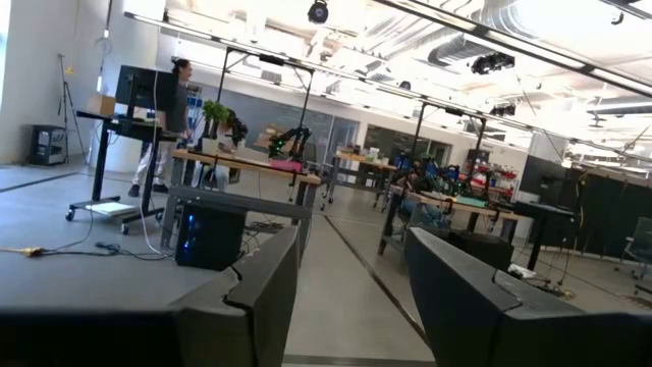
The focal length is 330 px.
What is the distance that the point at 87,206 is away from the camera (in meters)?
3.027

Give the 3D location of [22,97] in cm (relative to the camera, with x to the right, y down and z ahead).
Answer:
(-342.5, -100.1, 365.8)

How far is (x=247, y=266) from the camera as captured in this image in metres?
0.074

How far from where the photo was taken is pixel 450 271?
0.252ft

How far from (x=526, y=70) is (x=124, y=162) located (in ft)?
18.914

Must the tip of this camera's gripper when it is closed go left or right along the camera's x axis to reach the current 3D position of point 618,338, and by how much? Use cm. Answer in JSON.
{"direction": "right", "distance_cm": 2.5}

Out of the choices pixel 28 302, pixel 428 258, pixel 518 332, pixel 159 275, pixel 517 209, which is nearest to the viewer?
pixel 518 332

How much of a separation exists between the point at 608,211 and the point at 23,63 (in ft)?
23.756

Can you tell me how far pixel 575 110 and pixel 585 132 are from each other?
0.351 metres

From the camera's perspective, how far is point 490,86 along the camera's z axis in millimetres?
5083

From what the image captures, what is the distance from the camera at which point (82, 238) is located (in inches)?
97.47

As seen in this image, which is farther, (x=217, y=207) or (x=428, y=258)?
(x=217, y=207)

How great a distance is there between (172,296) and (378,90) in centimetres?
414.8

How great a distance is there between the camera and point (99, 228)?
107.04 inches

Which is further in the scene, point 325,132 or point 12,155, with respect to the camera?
point 325,132

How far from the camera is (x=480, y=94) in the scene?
5243mm

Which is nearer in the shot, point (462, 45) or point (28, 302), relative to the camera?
point (28, 302)

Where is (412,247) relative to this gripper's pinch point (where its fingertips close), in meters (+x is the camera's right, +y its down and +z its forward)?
(0.015, -0.001, -0.009)

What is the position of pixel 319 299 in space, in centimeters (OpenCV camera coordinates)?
(-6.7, 81.1, 238.0)

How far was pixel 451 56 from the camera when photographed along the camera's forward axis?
426.2 cm

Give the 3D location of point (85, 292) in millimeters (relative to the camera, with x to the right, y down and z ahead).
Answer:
(-1380, 596, 1848)

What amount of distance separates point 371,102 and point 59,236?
4154 mm

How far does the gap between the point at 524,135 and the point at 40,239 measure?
5.770 metres

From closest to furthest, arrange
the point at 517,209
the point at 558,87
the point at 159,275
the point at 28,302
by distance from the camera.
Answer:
the point at 28,302
the point at 159,275
the point at 517,209
the point at 558,87

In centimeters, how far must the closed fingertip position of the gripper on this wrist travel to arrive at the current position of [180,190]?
292.1

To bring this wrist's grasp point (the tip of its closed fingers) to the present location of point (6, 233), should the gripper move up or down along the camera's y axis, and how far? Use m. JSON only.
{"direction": "down", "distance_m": 0.310}

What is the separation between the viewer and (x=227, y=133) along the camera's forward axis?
10.766 ft
